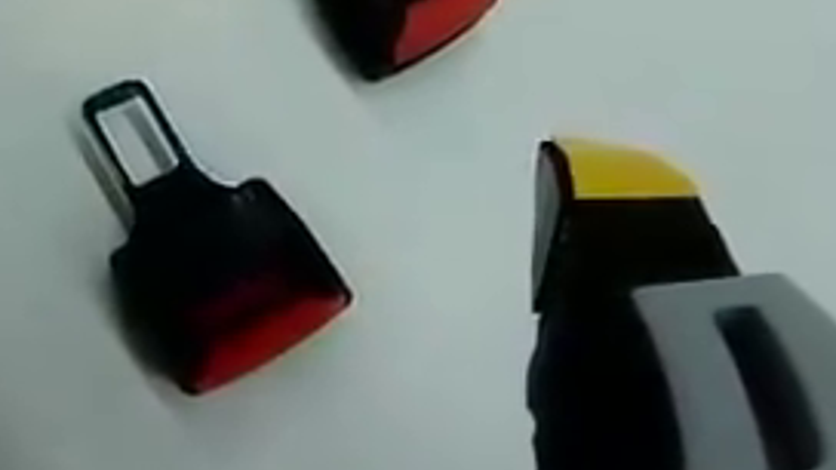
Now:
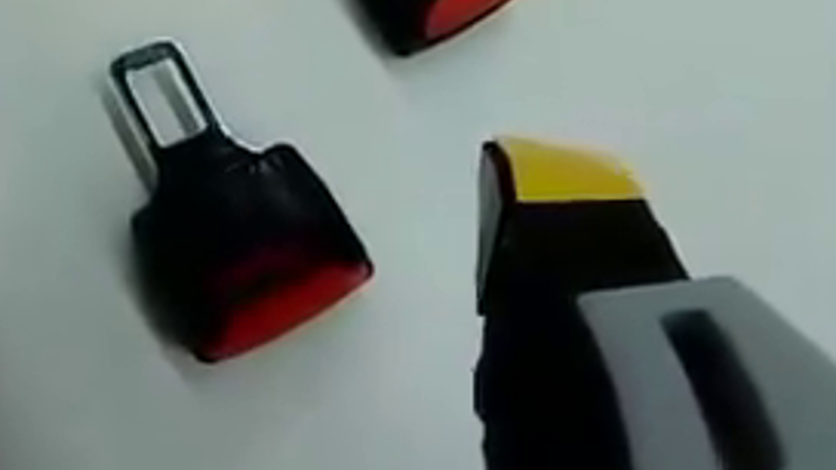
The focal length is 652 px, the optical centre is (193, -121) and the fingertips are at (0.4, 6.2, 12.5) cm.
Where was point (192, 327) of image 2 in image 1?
[174, 359]
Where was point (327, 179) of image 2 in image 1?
[301, 212]
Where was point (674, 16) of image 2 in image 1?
[648, 21]
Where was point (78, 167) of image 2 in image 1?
[51, 202]
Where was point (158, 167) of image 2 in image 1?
[134, 205]
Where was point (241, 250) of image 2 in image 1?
[219, 284]
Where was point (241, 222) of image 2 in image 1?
[218, 256]
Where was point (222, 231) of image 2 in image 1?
[200, 266]
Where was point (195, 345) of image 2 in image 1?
[178, 377]
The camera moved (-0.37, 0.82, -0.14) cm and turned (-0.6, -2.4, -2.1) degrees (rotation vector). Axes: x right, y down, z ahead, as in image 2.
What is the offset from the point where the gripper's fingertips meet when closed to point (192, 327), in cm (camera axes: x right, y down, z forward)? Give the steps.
Same point in image 1: (174, 359)
Lens distortion: too large to triangulate
Depth ≈ 13.9 cm
Right of the camera ≈ 0.0 cm
Down from the camera ≈ 11.5 cm
From the fingertips = (right, down, depth) - fingertips = (0.0, 11.5, 13.9) - (0.4, 6.2, 12.5) = (-0.4, 5.3, 1.4) cm
Would closing now pinch that exact spot? no
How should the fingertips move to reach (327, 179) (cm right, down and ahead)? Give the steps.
Same point in image 1: (301, 212)
Lens distortion: too large to triangulate
Depth ≈ 17.7 cm
Right of the camera ≈ 4.0 cm
Down from the camera ≈ 9.0 cm
From the fingertips = (right, down, depth) - fingertips = (4.0, 9.0, 17.7) - (0.4, 6.2, 12.5) = (3.6, 2.8, 5.2) cm
Would closing now pinch that exact spot? no
